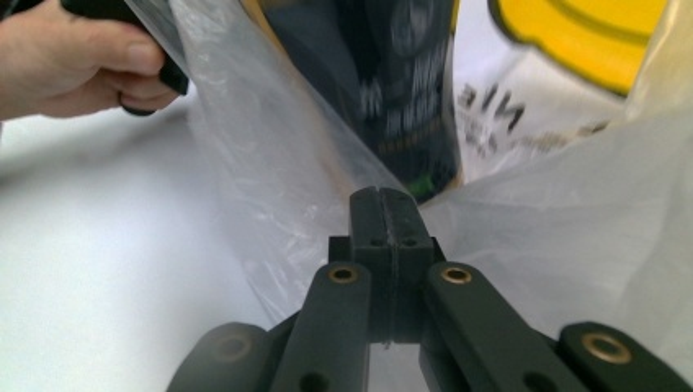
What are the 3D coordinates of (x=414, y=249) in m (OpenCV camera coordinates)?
(0.015, 0.012, 0.077)

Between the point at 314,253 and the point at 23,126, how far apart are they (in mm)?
342

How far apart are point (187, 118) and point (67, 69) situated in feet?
0.278

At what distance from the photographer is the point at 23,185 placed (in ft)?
0.863

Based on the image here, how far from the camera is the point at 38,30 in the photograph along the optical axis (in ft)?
0.584

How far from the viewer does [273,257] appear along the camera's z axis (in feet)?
0.551

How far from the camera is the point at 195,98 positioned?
0.932ft

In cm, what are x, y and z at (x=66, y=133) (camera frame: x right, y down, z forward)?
(-23.8, -5.3, 30.0)

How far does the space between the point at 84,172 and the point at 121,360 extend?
16.3 centimetres

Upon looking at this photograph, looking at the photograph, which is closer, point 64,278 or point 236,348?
point 236,348

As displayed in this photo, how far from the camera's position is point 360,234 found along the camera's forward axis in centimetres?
8.4

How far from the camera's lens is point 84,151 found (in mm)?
274

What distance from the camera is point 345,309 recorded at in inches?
2.40

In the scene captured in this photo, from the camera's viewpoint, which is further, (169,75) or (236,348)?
(169,75)

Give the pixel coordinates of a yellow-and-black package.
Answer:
(384, 90)

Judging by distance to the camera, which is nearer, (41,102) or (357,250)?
(357,250)

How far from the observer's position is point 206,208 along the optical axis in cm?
19.9

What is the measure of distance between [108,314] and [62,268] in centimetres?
5.4
